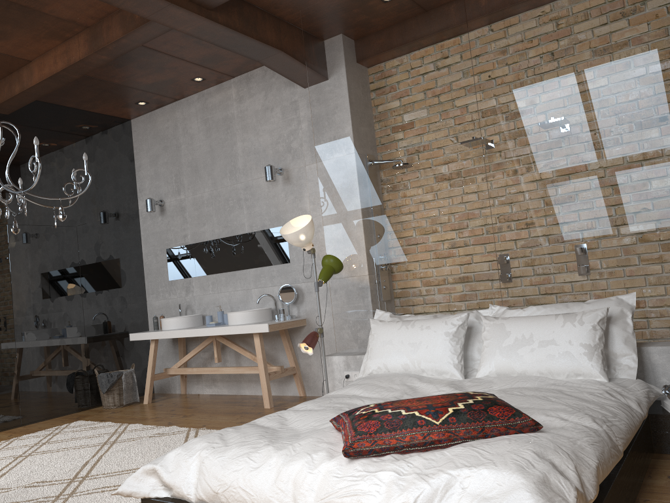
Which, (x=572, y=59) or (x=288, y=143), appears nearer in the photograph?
(x=572, y=59)

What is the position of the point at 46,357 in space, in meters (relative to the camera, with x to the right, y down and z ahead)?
(-2.97, 1.09, 5.96)

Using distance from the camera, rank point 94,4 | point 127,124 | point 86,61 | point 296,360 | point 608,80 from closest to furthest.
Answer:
point 608,80 < point 94,4 < point 86,61 < point 296,360 < point 127,124

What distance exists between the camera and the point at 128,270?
22.6 ft

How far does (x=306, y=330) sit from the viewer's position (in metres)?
5.67

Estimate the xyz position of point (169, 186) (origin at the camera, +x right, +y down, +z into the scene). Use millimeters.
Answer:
(-1945, -756, 6804)

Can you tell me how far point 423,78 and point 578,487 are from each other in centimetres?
316

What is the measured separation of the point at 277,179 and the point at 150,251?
2129mm

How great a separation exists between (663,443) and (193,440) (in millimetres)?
2321

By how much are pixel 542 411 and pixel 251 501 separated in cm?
122

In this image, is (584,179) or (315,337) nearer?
(584,179)

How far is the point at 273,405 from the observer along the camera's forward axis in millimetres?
5276

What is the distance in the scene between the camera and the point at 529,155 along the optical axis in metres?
3.82

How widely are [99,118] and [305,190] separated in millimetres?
2916

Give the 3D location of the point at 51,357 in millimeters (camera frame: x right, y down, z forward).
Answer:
(-2937, 1094, 6009)

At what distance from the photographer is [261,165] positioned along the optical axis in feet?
19.6

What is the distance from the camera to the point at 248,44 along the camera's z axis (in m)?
4.76

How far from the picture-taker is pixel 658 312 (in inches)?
134

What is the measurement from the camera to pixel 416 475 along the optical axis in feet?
6.17

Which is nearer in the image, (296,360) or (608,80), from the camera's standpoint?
(608,80)

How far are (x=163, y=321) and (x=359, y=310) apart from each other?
2577 mm

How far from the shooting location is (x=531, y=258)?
3818 mm

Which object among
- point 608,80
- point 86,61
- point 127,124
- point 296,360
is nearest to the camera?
point 608,80
